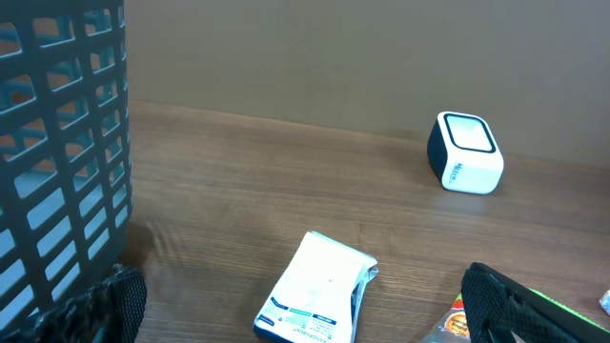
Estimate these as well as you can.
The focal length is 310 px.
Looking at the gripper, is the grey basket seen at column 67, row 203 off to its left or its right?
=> Left, that's it.
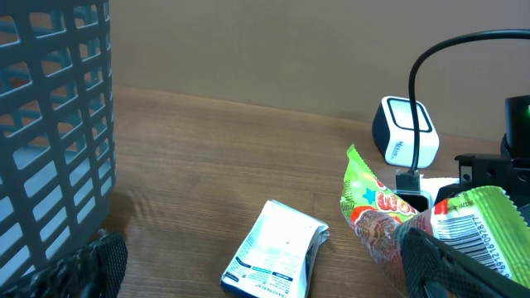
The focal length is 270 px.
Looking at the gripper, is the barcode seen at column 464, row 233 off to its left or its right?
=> Right, that's it.
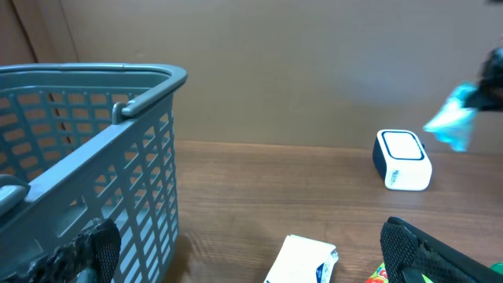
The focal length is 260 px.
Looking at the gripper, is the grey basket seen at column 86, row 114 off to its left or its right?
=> Left, that's it.
